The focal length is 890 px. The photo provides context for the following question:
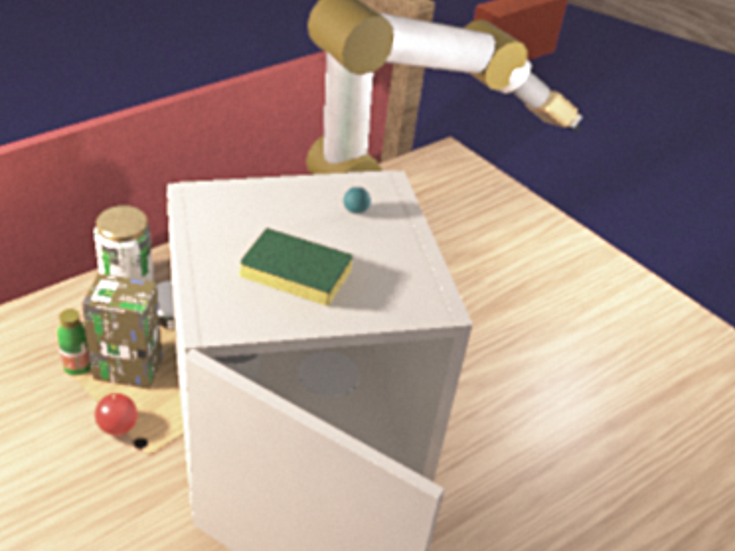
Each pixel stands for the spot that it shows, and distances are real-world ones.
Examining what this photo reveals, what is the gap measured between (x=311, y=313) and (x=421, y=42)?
0.613m

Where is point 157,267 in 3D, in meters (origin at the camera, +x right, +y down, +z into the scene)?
(-0.363, -0.014, 1.512)

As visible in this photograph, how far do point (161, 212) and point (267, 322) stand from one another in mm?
898

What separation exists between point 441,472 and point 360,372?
197mm

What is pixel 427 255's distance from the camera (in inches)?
43.20

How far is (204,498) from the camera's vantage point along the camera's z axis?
1075 millimetres

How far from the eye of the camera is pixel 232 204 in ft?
3.737

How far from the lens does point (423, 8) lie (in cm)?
247.2

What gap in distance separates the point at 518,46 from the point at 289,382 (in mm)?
746

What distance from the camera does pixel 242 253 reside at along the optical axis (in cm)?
106.6

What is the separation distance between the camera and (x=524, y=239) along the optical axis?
1672 mm

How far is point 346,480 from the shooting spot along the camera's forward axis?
0.892 metres

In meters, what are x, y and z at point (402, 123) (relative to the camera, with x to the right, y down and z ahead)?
(0.097, -0.450, 2.689)

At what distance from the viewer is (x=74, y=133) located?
1.562 m

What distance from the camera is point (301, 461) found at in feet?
3.007

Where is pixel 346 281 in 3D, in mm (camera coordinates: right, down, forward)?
(-25, 7, 1047)
